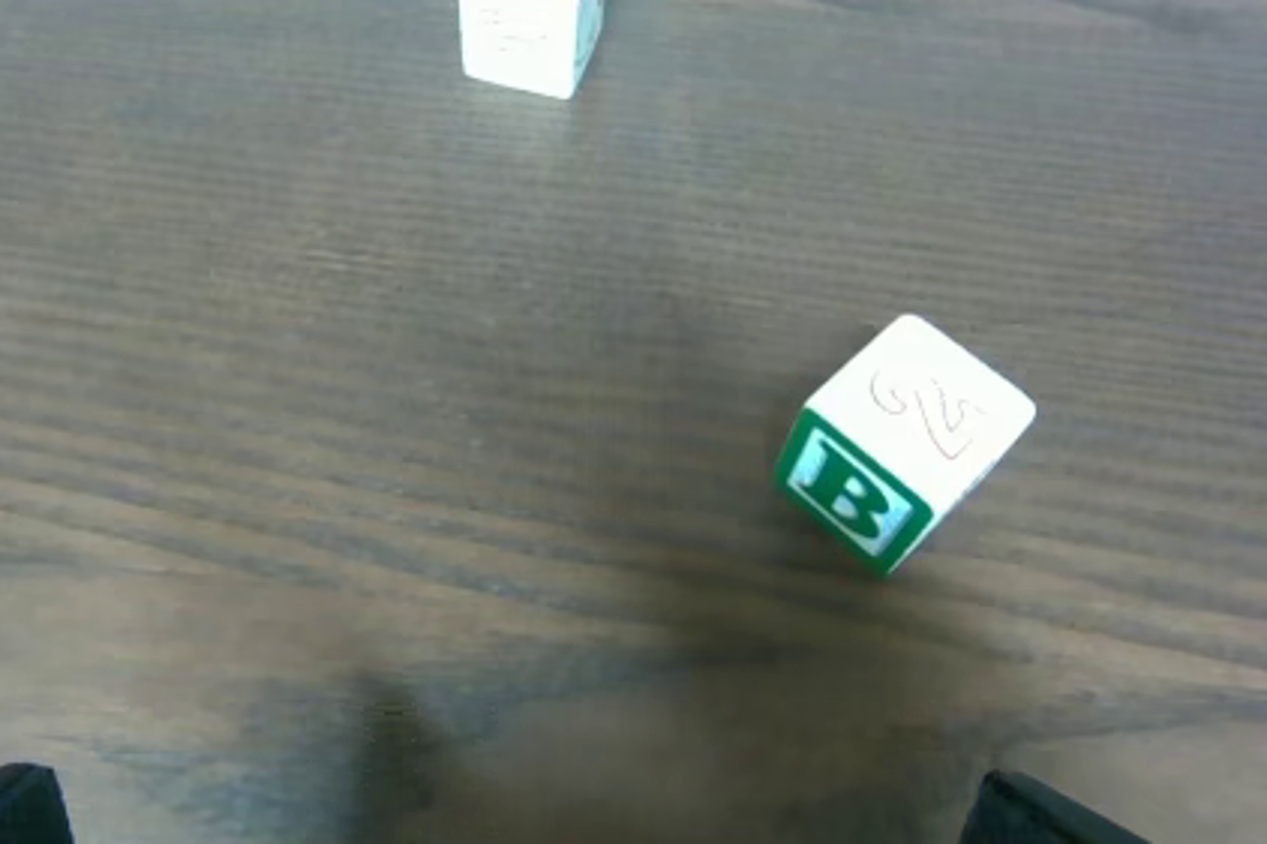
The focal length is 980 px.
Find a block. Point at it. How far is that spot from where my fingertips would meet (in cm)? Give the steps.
Where the fingertips would meet: pixel (495, 821), depth ≈ 9.5 cm
Block: pixel (908, 428), depth ≈ 17.1 cm
Ahead = object depth - fingertip depth = 17.1 - 9.5 = 7.6 cm
Right of the fingertips ≈ 7.2 cm
Down from the fingertips ≈ -4.2 cm
Distance = sqrt(ahead^2 + right^2 + down^2) = sqrt(7.6^2 + 7.2^2 + (-4.2)^2) = 11.3 cm
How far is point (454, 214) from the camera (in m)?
0.233
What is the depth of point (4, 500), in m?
0.200
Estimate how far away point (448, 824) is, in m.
0.171
